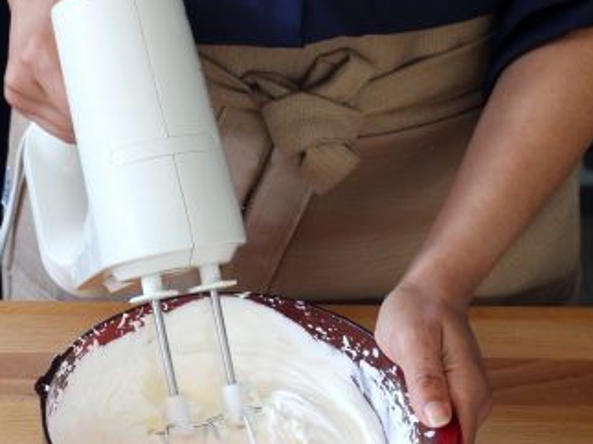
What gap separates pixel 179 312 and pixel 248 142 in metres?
0.24

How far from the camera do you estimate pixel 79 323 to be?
111 centimetres

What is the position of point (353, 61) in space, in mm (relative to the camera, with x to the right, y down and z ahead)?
(44, -126, 1115)

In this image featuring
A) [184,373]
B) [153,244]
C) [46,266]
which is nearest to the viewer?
[153,244]

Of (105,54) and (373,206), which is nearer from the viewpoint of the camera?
(105,54)

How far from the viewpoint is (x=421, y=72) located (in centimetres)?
114

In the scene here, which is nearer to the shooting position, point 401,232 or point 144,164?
point 144,164

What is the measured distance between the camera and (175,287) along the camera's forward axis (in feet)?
4.00

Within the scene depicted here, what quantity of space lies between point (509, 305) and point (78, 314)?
0.40m

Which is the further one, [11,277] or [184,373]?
[11,277]

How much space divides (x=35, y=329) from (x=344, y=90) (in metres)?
0.31

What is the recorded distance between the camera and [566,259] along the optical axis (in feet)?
4.27

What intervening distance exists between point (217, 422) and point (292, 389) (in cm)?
6

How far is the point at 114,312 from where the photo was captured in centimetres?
112

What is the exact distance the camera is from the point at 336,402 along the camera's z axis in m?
0.98

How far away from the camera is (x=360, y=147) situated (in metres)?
1.18

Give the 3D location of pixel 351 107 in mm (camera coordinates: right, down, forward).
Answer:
(44, -91, 1135)

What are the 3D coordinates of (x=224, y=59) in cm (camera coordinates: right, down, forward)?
(-6, -13, 112)

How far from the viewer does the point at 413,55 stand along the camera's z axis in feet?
3.75

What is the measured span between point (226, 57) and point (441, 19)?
0.56 ft

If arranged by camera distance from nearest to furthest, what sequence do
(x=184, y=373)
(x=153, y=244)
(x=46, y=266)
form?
(x=153, y=244), (x=184, y=373), (x=46, y=266)

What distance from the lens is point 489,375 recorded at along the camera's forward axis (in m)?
1.11

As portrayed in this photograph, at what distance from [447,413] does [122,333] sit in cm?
22
